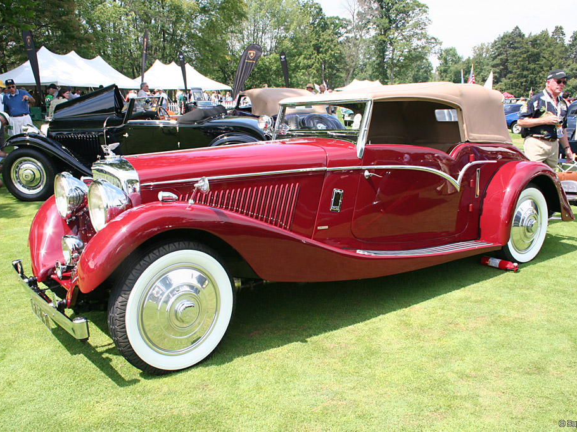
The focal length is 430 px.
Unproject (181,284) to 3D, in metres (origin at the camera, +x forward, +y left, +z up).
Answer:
(2.57, 0.63, -0.40)

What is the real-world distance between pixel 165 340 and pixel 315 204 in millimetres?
1396

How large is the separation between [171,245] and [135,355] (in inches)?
25.4

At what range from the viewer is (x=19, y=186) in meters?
7.52

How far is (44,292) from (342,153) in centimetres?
227

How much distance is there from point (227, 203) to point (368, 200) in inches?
44.4

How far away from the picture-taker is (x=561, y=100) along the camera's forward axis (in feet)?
19.6

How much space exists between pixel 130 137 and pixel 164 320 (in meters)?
6.73

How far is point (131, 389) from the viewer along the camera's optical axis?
2.47 metres

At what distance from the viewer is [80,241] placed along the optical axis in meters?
2.94

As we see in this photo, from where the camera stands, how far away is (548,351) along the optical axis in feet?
9.33

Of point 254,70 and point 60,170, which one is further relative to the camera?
point 254,70

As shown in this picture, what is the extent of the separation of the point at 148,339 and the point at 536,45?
7870 centimetres

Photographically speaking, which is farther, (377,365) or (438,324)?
(438,324)

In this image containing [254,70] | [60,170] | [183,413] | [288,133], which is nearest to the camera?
[183,413]

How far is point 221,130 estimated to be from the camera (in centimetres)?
865

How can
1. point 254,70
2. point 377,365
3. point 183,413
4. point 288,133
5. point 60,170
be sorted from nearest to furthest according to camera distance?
1. point 183,413
2. point 377,365
3. point 288,133
4. point 60,170
5. point 254,70

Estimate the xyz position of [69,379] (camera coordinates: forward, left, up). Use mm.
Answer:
(2571, 1288, -965)

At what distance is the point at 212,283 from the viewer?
2.69m

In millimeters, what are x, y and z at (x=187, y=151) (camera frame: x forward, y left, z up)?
(3312, 766, 492)

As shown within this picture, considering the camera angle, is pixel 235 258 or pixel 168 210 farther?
pixel 235 258

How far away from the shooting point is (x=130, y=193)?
275cm

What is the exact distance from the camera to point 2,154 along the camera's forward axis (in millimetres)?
8107
